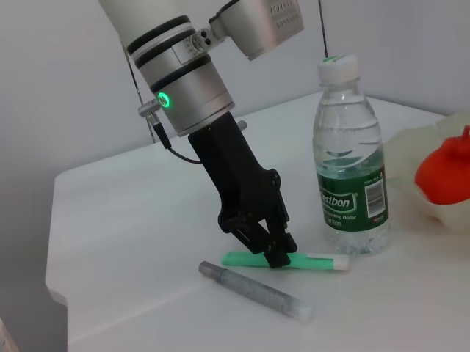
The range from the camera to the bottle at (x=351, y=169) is 37 cm.
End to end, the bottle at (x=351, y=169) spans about 18 cm.
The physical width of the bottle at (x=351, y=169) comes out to 6 cm.
